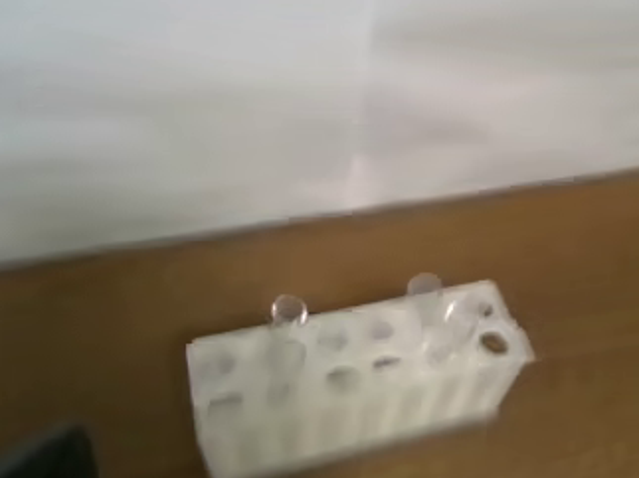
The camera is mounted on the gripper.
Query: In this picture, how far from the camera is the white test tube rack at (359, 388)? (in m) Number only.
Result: 0.335
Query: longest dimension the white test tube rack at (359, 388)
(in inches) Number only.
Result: 7.1
